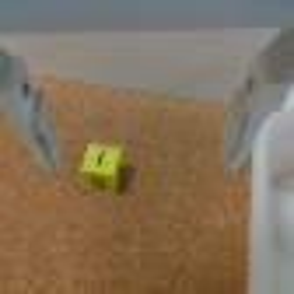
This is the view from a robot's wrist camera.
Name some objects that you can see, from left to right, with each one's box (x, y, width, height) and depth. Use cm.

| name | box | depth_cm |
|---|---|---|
| yellow cube | [80, 144, 42, 48] | 36.0 |
| white plastic bin | [248, 88, 46, 206] | 26.6 |

